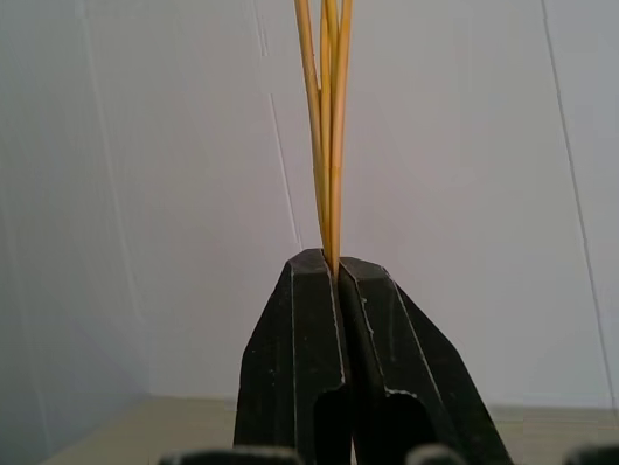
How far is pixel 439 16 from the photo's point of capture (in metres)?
0.595

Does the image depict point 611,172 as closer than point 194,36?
Yes

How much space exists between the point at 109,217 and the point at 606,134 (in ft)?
2.705

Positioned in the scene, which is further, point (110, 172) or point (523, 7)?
point (110, 172)

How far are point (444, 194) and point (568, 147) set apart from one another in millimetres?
155

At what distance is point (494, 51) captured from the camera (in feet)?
1.893

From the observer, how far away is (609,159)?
1.798 feet

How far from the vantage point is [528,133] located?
578mm

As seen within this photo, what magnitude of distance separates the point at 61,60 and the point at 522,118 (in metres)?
0.843

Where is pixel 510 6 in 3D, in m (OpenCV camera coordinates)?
(0.246, -0.276, 0.562)

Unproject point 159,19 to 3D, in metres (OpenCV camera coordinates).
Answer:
(-0.260, -0.370, 0.781)

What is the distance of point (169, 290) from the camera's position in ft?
2.841

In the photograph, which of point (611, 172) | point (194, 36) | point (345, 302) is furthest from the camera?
point (194, 36)

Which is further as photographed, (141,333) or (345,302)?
(141,333)

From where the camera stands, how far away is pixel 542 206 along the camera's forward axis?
1.919ft

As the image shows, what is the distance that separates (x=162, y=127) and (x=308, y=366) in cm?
82.3

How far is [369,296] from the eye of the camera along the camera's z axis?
7.4cm

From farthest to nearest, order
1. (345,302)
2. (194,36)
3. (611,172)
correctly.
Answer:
(194,36)
(611,172)
(345,302)

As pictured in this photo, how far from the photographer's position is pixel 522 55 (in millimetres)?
566

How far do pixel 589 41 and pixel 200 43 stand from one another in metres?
0.559

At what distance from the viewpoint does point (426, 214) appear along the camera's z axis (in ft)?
2.118

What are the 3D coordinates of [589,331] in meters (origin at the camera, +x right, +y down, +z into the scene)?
(0.347, 0.122, 0.583)

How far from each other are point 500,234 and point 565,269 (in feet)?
0.285
